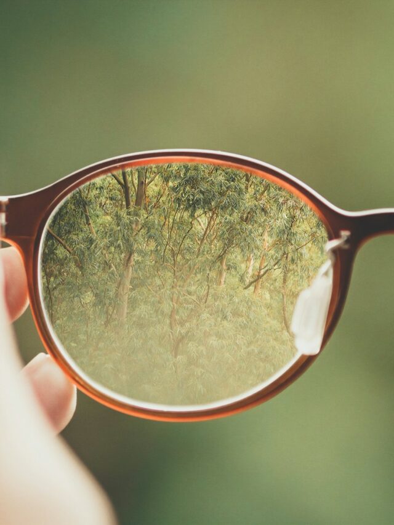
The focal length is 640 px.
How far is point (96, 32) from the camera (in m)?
0.141
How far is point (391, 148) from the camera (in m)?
0.135
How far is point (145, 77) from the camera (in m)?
0.140
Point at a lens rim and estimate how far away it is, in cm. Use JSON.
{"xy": [167, 157], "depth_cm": 10.4}
